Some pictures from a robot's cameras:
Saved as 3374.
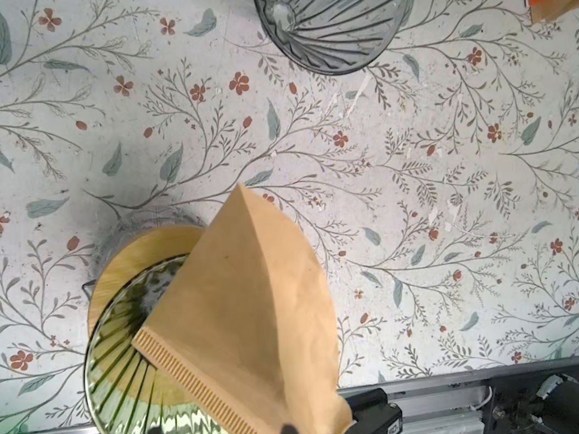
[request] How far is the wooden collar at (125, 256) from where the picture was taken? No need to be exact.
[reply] It's 18 cm away.
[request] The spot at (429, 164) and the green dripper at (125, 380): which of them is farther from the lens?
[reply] The spot at (429, 164) is the more distant one.
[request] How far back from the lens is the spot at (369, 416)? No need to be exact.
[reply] I'd say 38 cm.
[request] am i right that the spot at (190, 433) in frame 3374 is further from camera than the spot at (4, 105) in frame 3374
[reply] nope
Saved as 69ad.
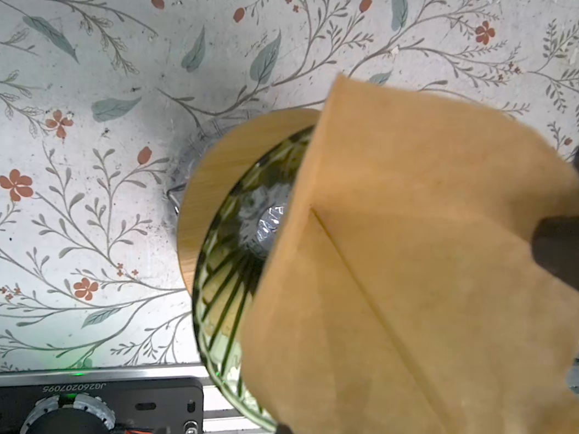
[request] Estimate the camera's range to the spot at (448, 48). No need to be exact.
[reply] Looks like 29 cm.
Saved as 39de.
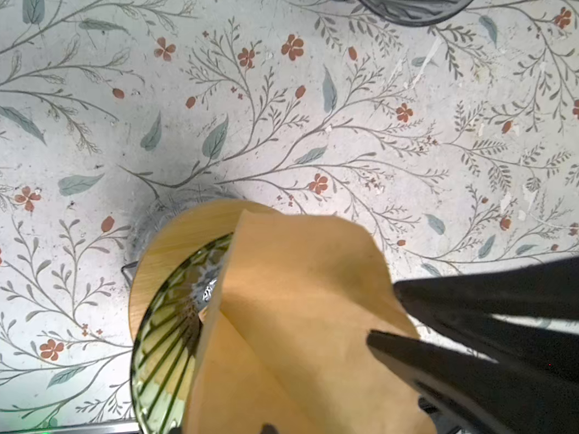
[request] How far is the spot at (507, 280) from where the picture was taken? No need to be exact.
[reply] Close to 11 cm.
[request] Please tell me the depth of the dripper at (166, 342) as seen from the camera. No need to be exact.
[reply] The dripper at (166, 342) sits about 13 cm away.
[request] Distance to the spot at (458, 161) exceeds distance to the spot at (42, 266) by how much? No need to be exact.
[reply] 12 cm.
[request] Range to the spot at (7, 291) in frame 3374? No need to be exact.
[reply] Depth: 25 cm.
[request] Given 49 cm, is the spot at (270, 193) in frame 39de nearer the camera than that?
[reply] yep
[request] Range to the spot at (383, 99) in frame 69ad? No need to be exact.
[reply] Estimated at 9 cm.
